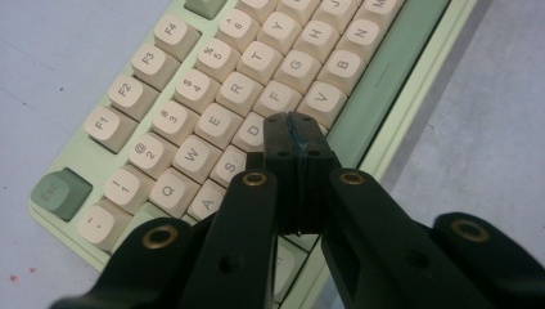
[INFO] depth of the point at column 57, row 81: 7.6 in
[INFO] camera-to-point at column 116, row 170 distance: 4.9 in
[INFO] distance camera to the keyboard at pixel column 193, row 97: 5.2 in
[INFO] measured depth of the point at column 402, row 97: 5.0 in
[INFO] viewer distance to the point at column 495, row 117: 5.4 in
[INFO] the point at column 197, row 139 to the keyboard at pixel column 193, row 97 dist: 0.8 in
